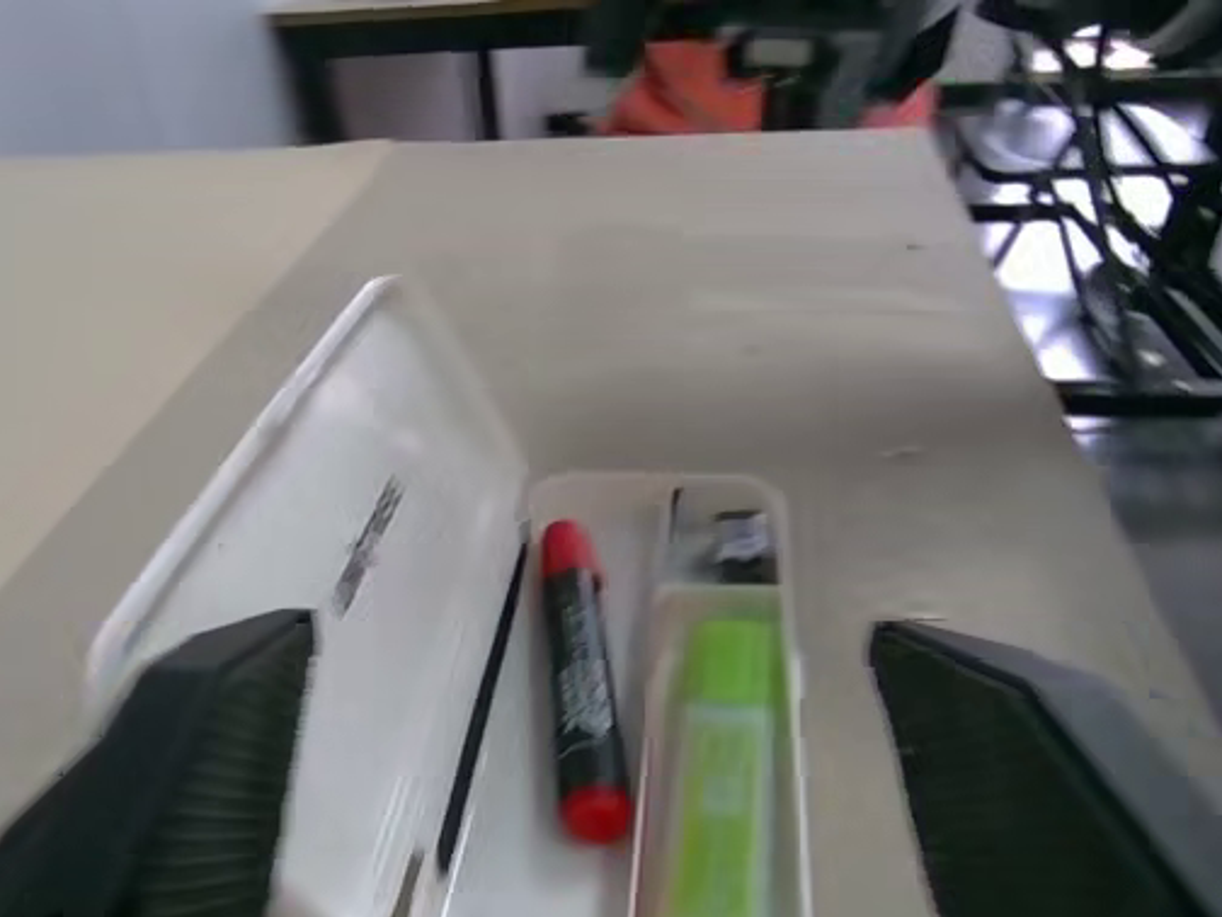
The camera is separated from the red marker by 247 millimeters.
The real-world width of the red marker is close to 16 millimeters.
